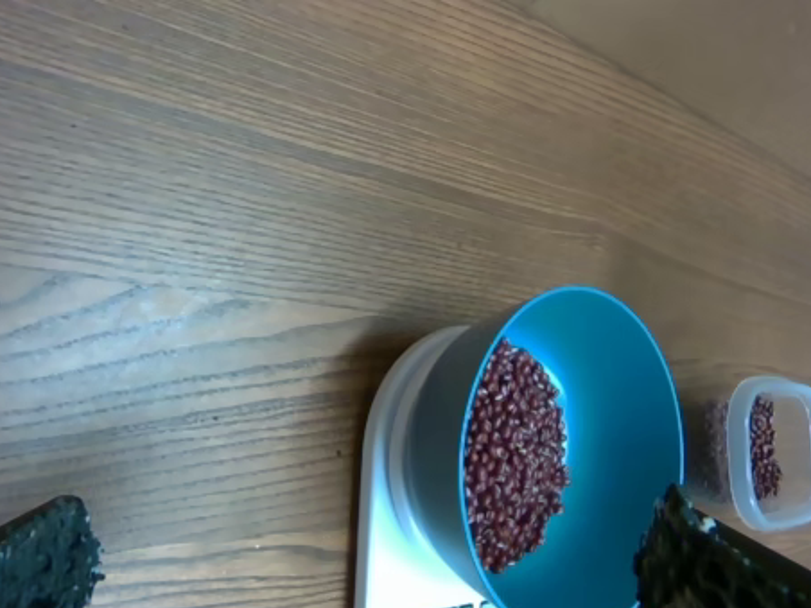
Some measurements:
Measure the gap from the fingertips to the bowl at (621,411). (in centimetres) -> 28.9 cm
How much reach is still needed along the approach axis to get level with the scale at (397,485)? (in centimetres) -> 15.9 cm
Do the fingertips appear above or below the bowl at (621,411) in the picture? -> below
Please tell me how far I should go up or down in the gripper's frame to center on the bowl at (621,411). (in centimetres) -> 12.6 cm down
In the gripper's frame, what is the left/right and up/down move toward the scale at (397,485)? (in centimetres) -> 0.9 cm to the right, then 13.1 cm down
